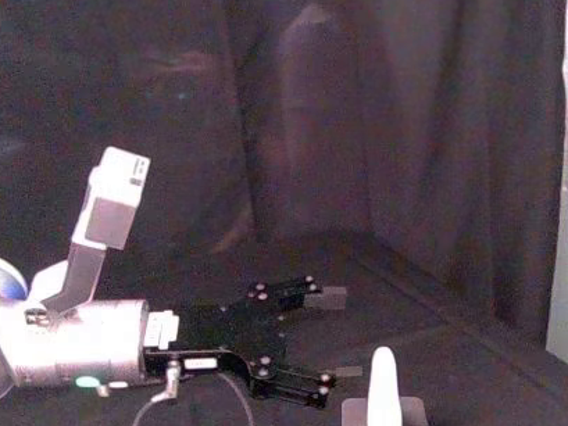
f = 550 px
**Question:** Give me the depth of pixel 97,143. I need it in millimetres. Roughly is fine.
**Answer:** about 793 millimeters

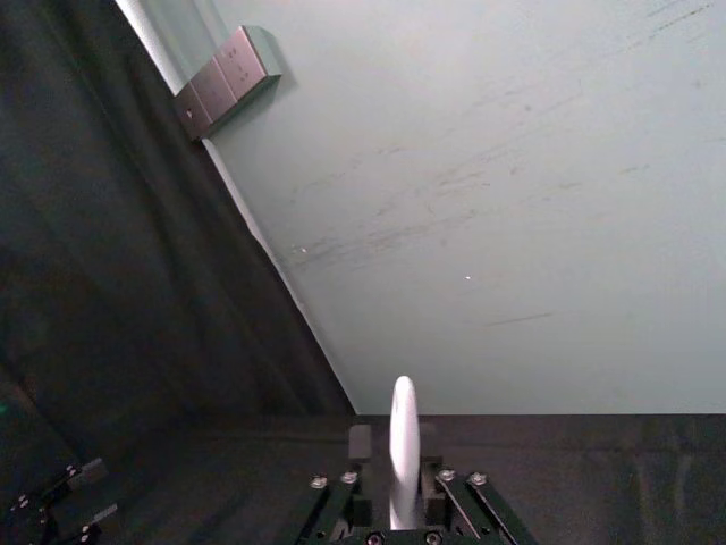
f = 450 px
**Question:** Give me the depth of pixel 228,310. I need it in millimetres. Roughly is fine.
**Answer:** about 958 millimeters

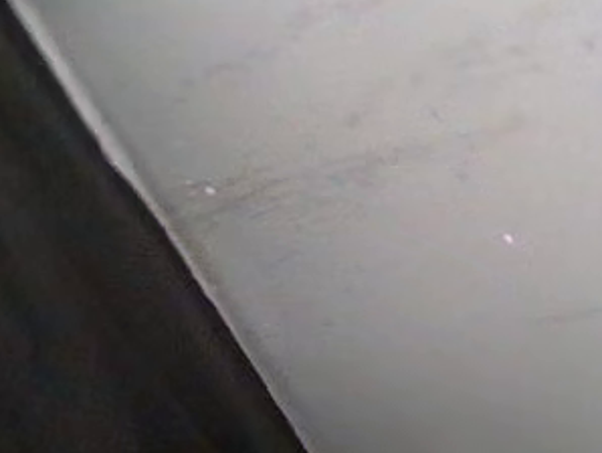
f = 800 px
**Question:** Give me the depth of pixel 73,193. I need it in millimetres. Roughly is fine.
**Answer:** about 942 millimeters

